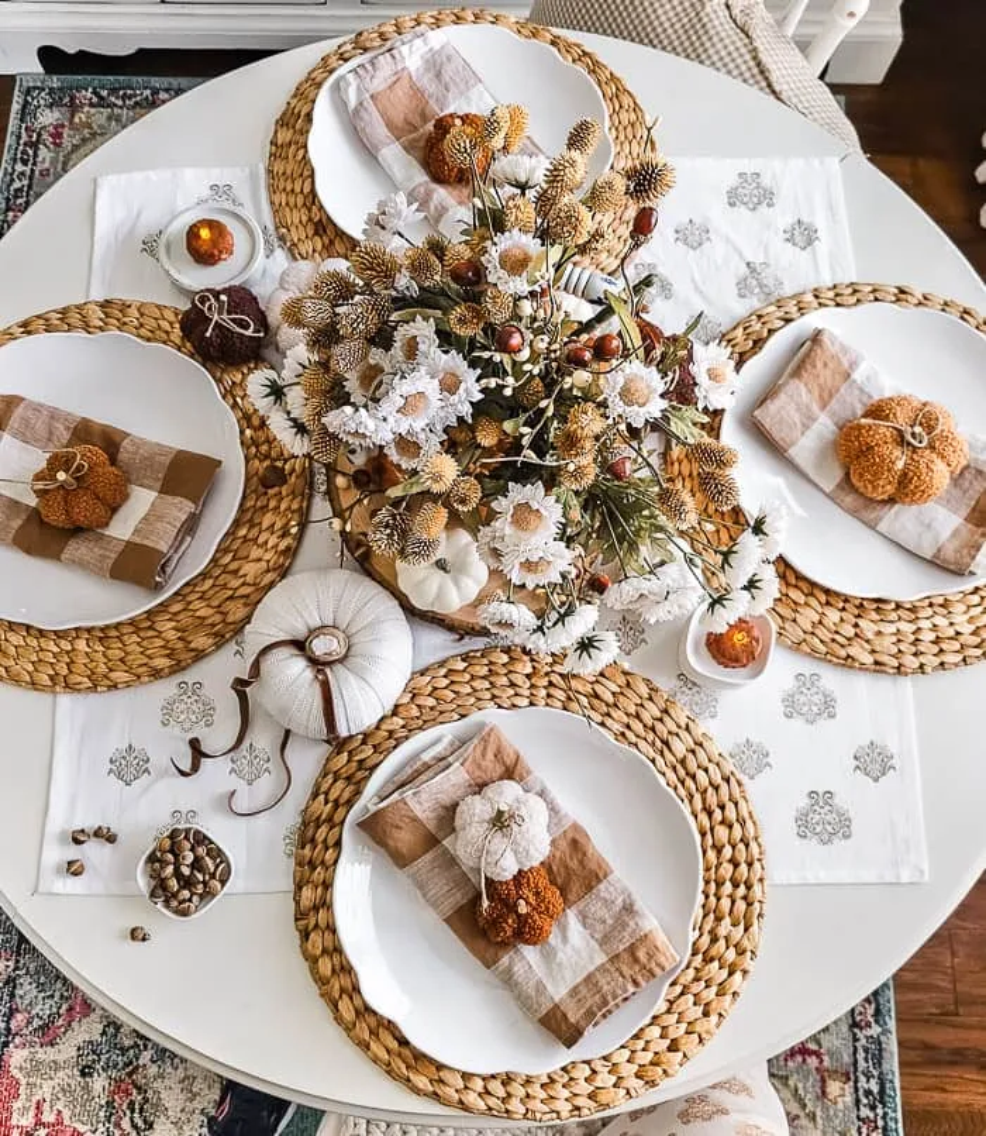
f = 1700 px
Under 2 m from the camera, the bowl of nuts at (185, 871)?
a) Yes
b) No
a)

Can you tell if the small white bowl at (219, 271) is more than 3.2 m away from the camera?
a) Yes
b) No
b)

Depth of the checkered napkin at (573, 864) from the viewer?
a) 2.91 m
b) 1.34 m
b)

The decorative gourd at (330, 647) and the woven water hyacinth placemat at (713, 918): distance?
a) 0.68 m
b) 0.37 m
b)

What's the z-distance of the white dinner plate at (445, 967) from the camera?
a) 1.33 m
b) 0.65 m
c) 0.16 m
d) 0.32 m
a)

For this image, determine the depth of the decorative gourd at (330, 647).
a) 1.30 m
b) 2.35 m
a)

